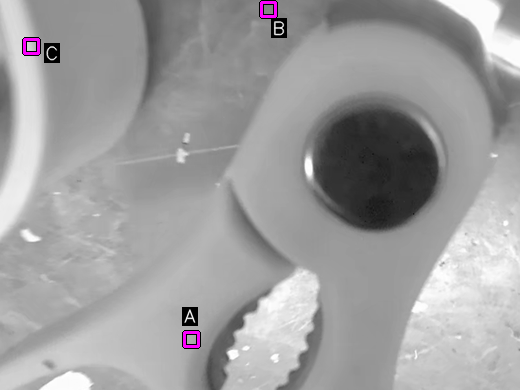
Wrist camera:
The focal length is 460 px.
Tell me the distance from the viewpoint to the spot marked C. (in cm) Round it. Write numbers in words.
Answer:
ten centimetres
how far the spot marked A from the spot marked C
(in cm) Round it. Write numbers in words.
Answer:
six centimetres
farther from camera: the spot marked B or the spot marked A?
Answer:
the spot marked B
